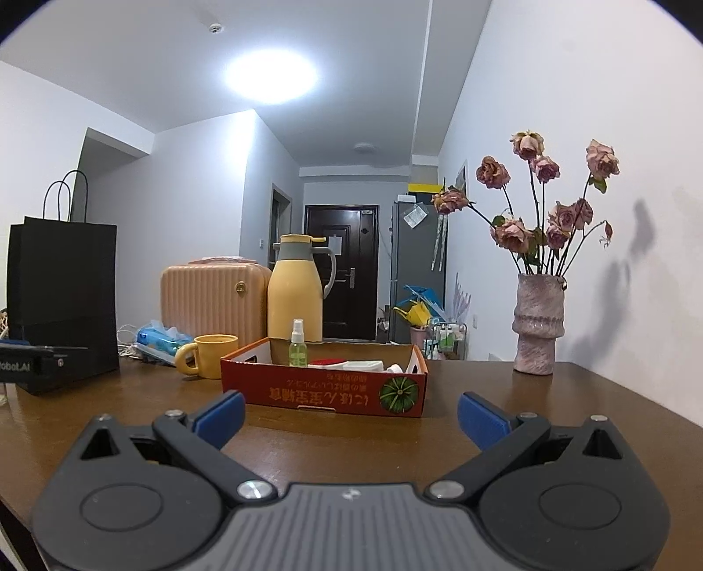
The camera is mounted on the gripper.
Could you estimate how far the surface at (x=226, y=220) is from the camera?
about 2.9 metres
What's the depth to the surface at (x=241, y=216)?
about 2.9 metres
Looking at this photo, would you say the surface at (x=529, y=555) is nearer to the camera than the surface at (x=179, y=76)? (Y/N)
Y
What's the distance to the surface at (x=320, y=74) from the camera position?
about 2.3 metres
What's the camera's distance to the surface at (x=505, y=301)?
about 1.5 metres
